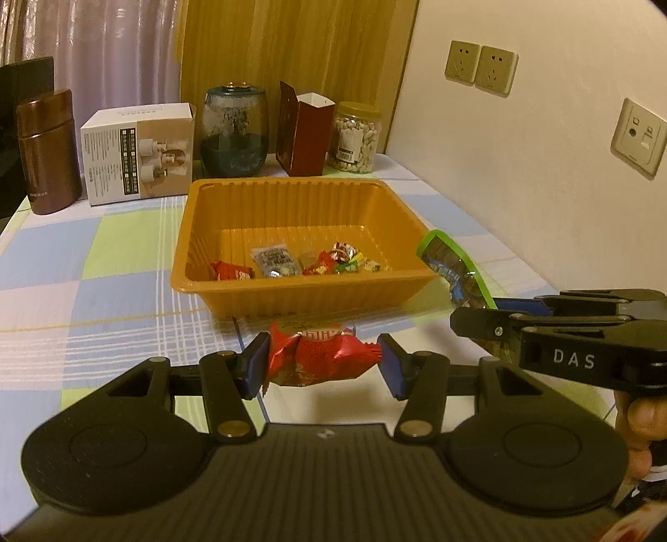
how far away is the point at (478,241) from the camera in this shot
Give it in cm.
48.2 centimetres, roughly.
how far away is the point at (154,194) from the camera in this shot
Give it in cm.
43.5 centimetres, roughly.
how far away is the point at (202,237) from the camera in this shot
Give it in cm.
32.1 centimetres, roughly.
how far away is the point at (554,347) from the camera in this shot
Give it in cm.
10.5 centimetres, roughly.
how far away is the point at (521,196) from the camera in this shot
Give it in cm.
44.9 centimetres, roughly.
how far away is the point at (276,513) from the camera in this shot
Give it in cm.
3.7 centimetres, roughly.
